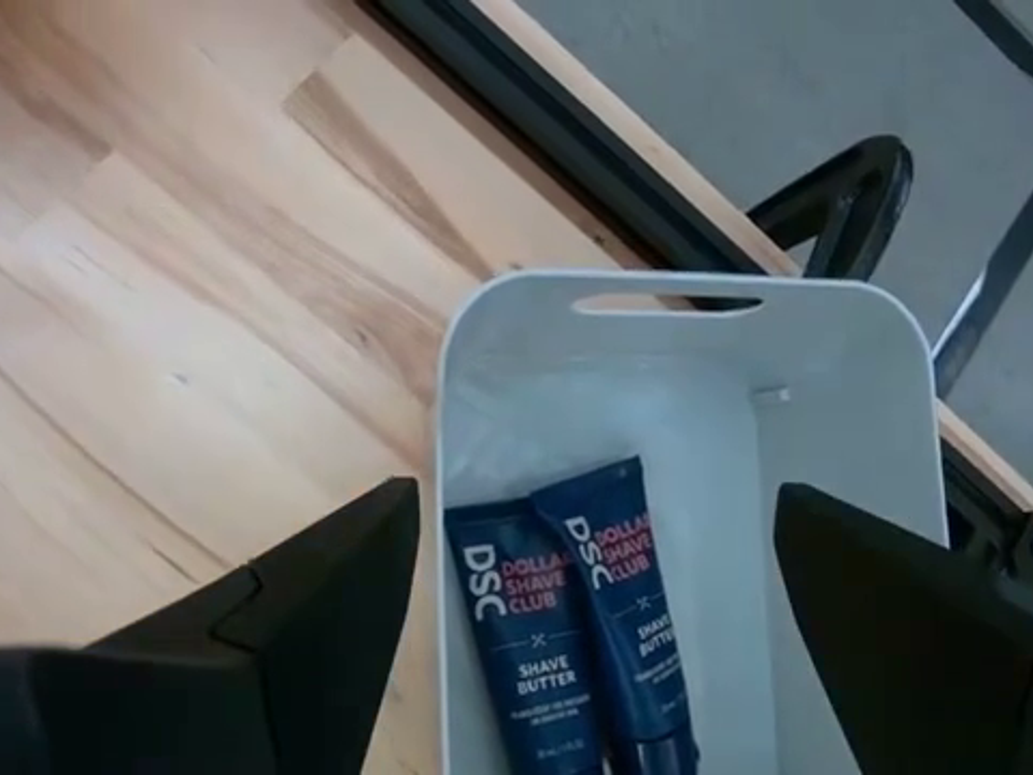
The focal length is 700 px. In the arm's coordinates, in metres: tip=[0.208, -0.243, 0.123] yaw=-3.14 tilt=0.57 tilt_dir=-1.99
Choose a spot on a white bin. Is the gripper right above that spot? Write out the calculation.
White bin: pixel (844, 399)
Where the gripper would land: (463, 505)
Error right in the picture: about 0.114 m
Error up in the picture: about 0.034 m
Picture right, in the arm's axes = (cos(yaw), sin(yaw)) = (cos(-3.14), sin(-3.14)) = (-1.000, -0.002)
Picture up, in the arm's axes = (-sin(yaw), cos(yaw)) = (0.002, -1.000)
Move = error right * picture right + error up * picture up = 0.114 * (-1.000, -0.002) + 0.034 * (0.002, -1.000) = (-0.114, -0.034) m
Target = tip + move = (0.208, -0.243) + (-0.114, -0.034) = (0.094, -0.277) m
Distance to move = sqrt((-0.114)^2 + (-0.034)^2) = 0.119 m
Lined up (within 0.02 m)? 0.119 >= 0.02, so no
